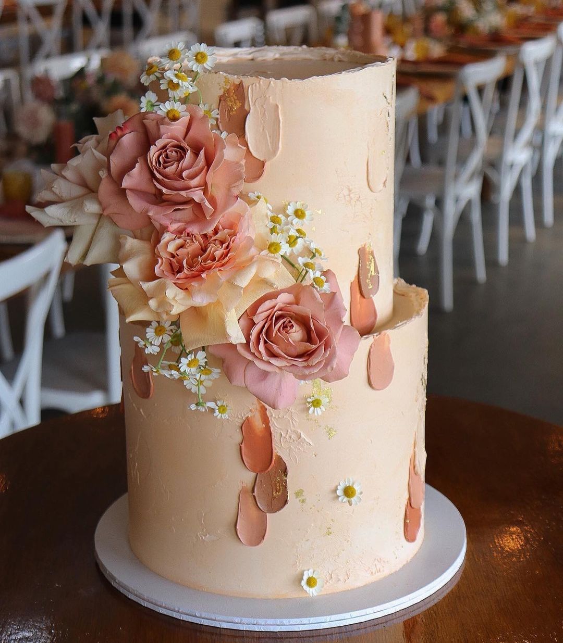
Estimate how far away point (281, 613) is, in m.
0.852
